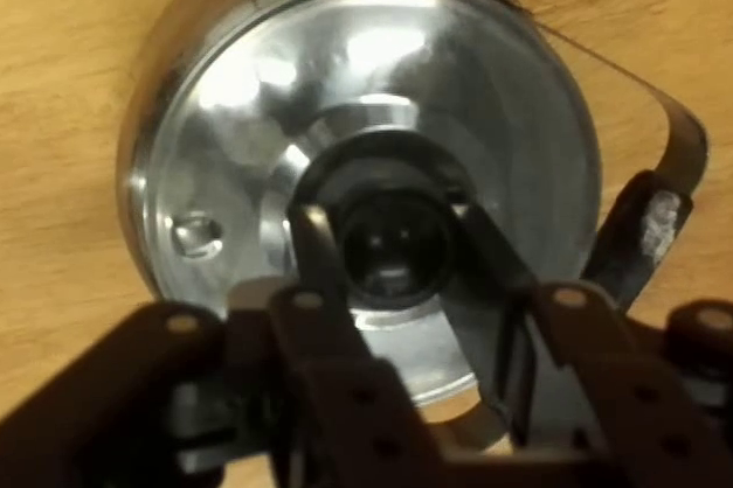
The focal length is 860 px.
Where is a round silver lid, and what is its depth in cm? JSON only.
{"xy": [368, 47], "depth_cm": 17.2}
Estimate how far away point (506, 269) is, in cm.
14.4
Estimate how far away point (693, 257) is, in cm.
29.2
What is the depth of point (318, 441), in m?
0.090
